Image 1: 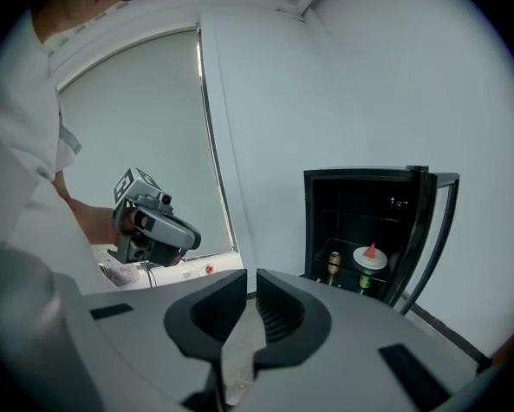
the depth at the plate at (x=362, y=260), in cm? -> 45.4
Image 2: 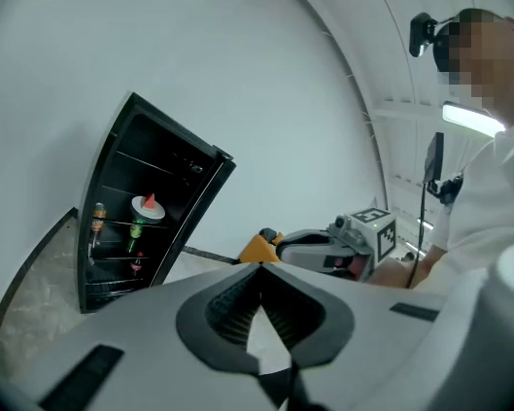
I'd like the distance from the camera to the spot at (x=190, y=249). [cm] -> 143.7
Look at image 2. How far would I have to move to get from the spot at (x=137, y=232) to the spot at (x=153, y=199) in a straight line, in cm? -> 22.1
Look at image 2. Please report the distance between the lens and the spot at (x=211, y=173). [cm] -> 54.2
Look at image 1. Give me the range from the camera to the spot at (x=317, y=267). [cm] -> 62.7
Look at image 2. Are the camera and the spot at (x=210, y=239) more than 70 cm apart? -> Yes.
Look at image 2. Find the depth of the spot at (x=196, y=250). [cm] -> 147.1
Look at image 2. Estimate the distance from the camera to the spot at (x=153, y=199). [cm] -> 60.1
